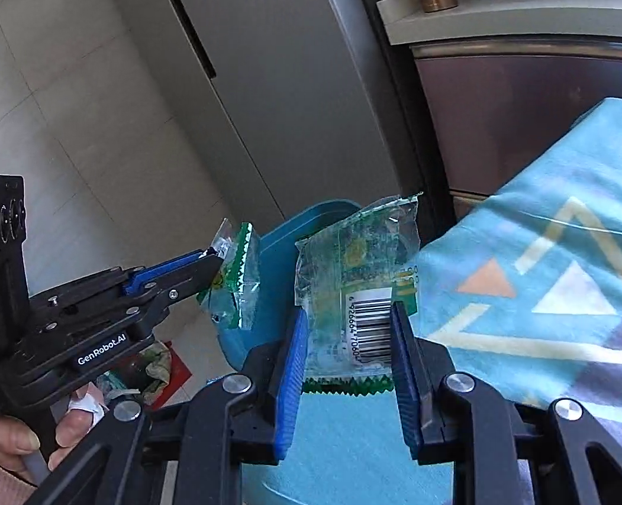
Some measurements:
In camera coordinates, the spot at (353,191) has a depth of 80.9cm.
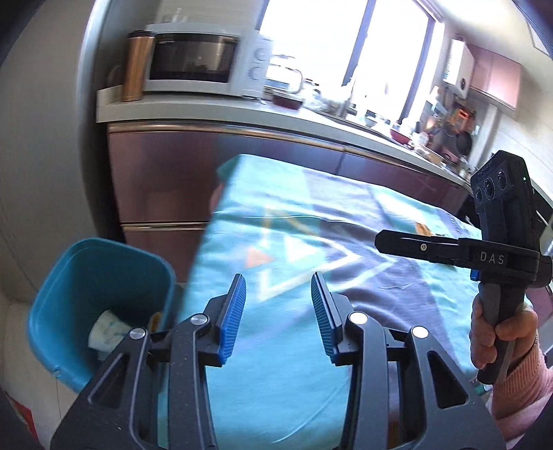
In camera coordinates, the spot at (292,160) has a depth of 62.6cm.
